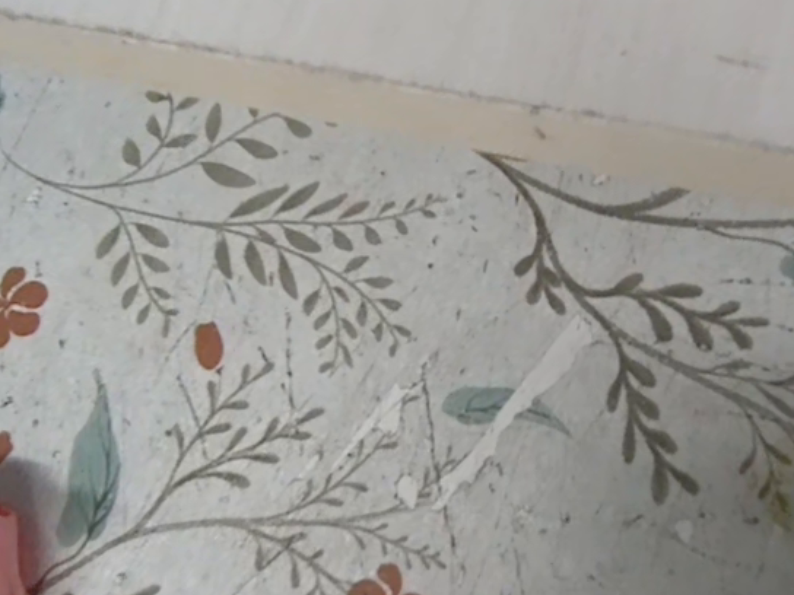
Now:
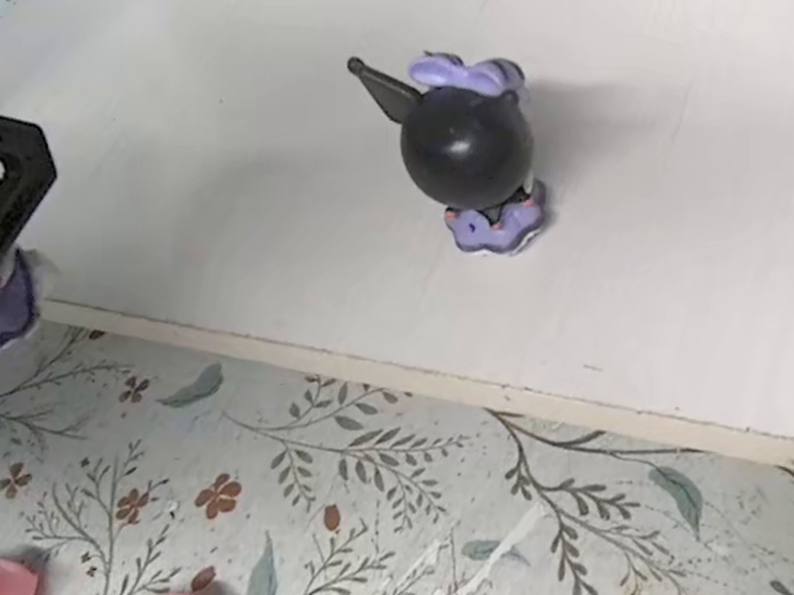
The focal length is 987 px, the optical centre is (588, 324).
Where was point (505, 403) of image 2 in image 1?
[527, 138]
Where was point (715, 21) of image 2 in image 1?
out of view
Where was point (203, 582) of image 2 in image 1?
out of view
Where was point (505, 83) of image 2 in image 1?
out of view
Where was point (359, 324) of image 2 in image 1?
out of view
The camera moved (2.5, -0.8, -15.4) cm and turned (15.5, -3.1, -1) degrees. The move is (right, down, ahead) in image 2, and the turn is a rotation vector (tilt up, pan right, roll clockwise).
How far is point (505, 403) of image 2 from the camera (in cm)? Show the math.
Match in image 1: (527, 138)
Lens distortion: small, but non-square pixels can throw off triangulation
Estimated depth ≈ 28.7 cm
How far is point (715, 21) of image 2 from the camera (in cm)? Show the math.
Match in image 1: out of view, so can't triangulate
Estimated depth ≈ 33.5 cm
